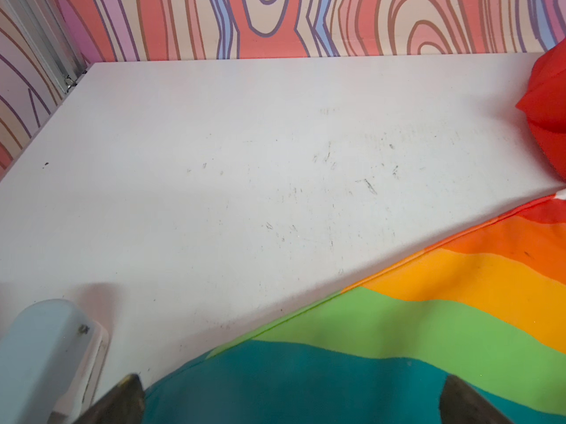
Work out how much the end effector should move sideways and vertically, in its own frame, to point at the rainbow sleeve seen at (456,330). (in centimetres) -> 8.5cm right and 2.2cm down.
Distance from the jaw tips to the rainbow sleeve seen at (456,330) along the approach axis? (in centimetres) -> 4.6cm.
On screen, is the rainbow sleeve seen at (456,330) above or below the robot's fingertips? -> Above.
